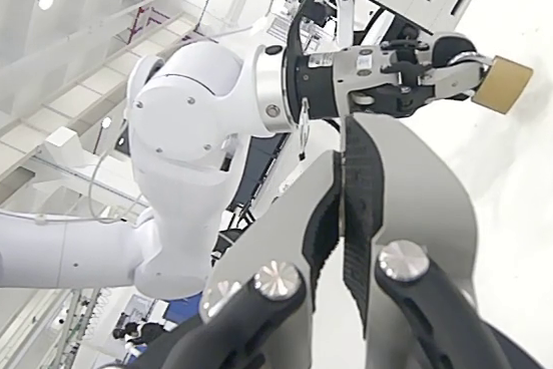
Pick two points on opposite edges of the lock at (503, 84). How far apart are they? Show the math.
Physical span ≈ 4.1 cm
Endpoints: (490, 108), (516, 62)
Apparent span = √((516 − 490)² + (108 − 62)²) = 53 px
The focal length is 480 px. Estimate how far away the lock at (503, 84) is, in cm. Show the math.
Distance from the camera = focal length × physical span ÷ apparent span = 480 × 4.1 ÷ 53 = 37.1 cm
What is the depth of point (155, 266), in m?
0.522
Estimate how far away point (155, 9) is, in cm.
587.1
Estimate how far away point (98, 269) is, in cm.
53.9
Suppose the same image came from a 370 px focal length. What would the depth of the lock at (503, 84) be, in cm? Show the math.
Distance from the camera = focal length × physical span ÷ apparent span = 370 × 4.1 ÷ 53 = 28.6 cm
